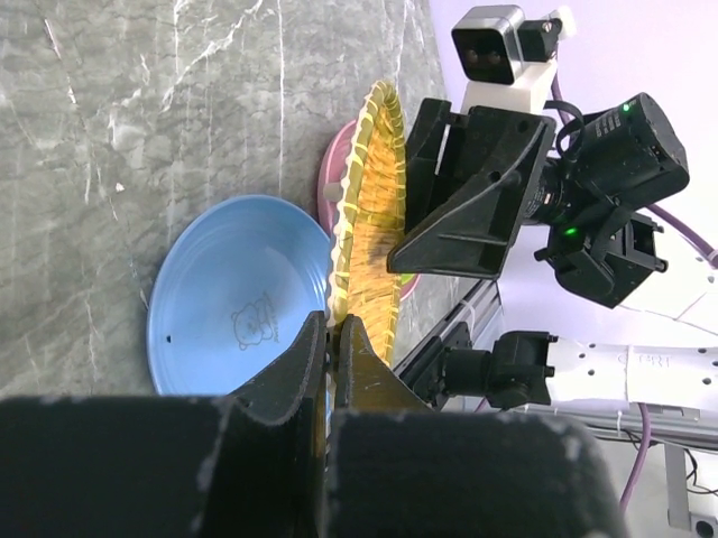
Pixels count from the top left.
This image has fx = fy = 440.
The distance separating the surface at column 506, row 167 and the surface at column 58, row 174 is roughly 9.9 inches.
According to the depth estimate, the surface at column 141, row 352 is 10.8 inches from the camera.
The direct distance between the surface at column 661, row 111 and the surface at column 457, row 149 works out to 5.4 inches.
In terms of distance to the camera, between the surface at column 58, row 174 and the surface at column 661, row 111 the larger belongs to the surface at column 661, row 111.
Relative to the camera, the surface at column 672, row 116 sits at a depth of 24.3 inches.
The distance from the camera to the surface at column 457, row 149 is 12.0 inches.
